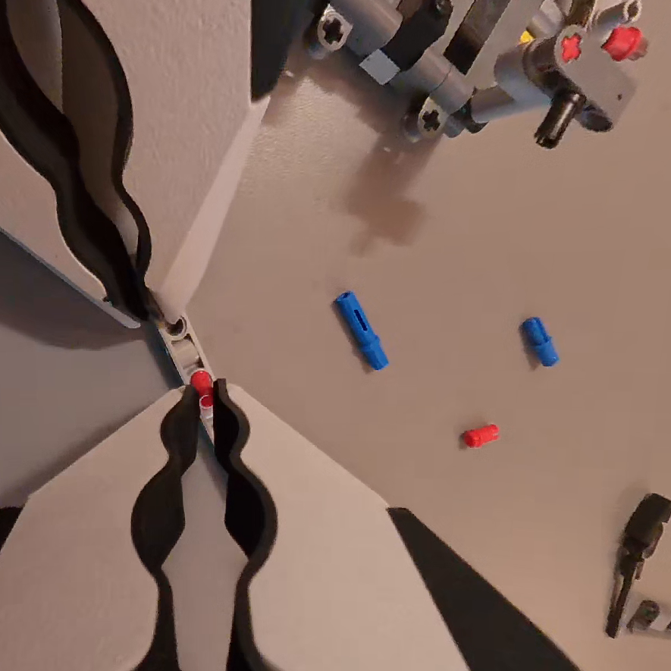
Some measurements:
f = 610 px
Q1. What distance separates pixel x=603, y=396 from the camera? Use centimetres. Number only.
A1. 22.5

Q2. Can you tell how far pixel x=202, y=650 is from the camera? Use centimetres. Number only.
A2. 17.3

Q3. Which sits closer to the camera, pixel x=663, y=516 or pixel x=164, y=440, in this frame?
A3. pixel x=164, y=440

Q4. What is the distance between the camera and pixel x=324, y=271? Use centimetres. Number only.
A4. 17.6

